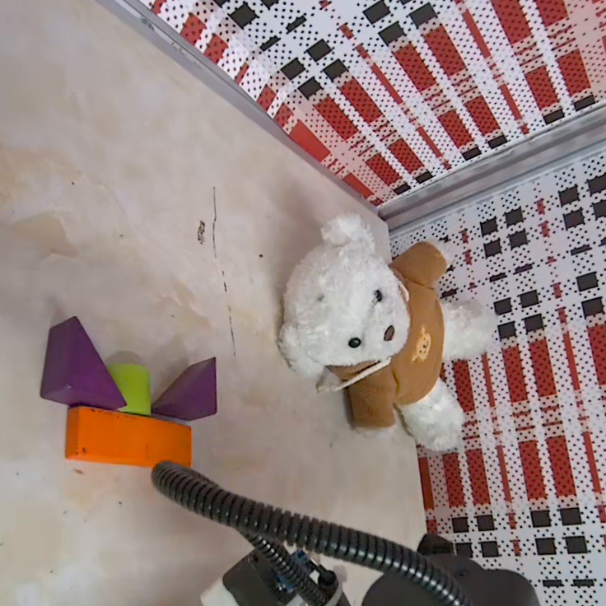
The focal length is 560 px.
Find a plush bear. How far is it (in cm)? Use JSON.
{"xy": [367, 335], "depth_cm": 51.6}
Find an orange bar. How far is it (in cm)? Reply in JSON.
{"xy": [109, 438], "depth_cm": 34.5}
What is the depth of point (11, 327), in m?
0.324
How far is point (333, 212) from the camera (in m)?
0.673
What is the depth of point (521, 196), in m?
0.749
